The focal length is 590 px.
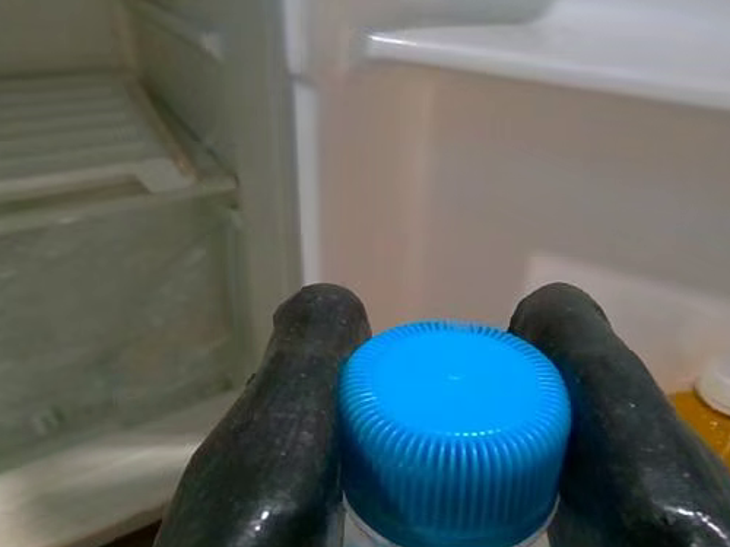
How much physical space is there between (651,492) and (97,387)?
1.714 ft

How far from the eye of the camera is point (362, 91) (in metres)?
0.224

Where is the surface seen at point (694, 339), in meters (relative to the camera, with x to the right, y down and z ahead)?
(0.152, 0.030, 0.259)

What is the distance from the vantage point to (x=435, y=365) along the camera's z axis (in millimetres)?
75

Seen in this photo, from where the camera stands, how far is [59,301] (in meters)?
0.446

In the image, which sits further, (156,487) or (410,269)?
(156,487)

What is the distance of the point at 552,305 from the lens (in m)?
0.090

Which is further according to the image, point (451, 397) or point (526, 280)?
point (526, 280)

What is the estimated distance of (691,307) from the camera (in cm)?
25.4

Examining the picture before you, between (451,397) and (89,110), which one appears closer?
(451,397)

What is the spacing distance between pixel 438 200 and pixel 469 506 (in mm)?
231

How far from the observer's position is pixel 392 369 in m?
0.074

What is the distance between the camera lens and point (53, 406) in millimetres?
491

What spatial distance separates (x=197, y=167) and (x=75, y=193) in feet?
0.276

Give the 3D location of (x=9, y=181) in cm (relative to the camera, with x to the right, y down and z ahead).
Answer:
(-22.5, -5.8, 38.2)

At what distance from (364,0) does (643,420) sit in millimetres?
179

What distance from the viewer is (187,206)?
1.486 ft

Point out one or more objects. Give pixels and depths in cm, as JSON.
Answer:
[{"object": "blue cap", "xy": [454, 432], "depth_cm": 6.4}, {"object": "orange juice bottle", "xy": [726, 426], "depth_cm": 24.6}]
